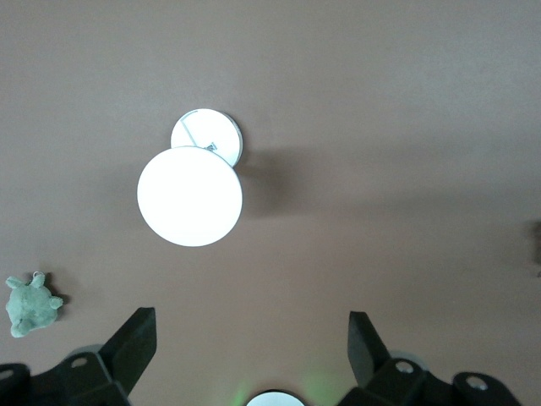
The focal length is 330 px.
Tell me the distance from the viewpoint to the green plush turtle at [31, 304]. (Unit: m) Approximately 0.637 meters.
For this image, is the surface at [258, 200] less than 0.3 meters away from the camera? No.
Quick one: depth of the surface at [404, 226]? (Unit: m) Approximately 0.605 meters.
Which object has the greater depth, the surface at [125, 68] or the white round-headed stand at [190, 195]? The surface at [125, 68].
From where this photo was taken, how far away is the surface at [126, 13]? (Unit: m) Approximately 0.537 meters.
